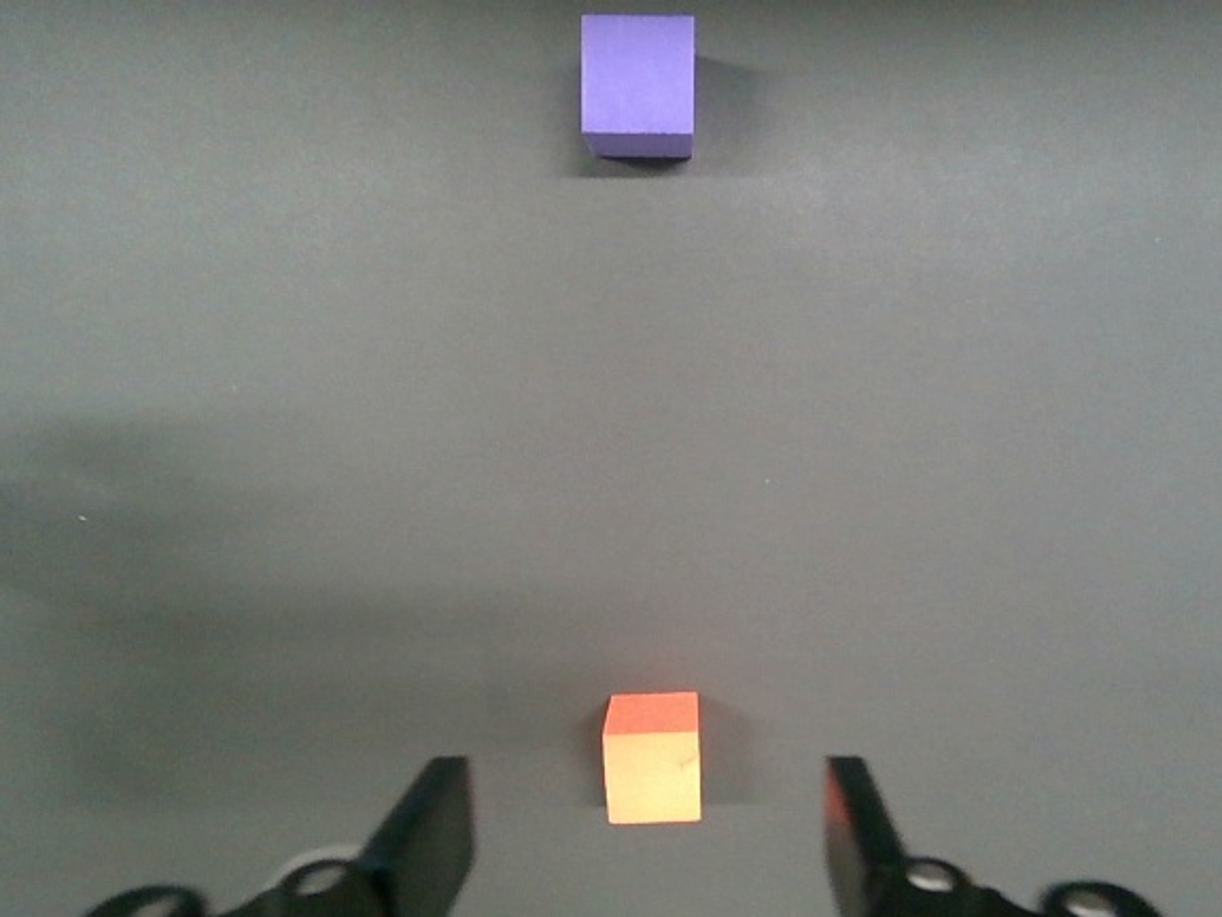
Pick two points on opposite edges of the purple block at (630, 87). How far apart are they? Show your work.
Physical span ≈ 6.2 cm
Edges: (580, 87), (694, 87)
Span in the image = 694 - 580 = 114 px
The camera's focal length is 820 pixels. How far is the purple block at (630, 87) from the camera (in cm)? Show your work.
Depth = focal length * physical span / span in the image = 820 * 6.2 / 114 = 44.6 cm
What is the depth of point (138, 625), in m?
0.566
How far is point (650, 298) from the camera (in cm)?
52.4
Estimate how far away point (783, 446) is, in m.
0.541
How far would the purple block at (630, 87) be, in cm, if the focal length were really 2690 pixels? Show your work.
Depth = focal length * physical span / span in the image = 2690 * 6.2 / 114 = 146.3 cm
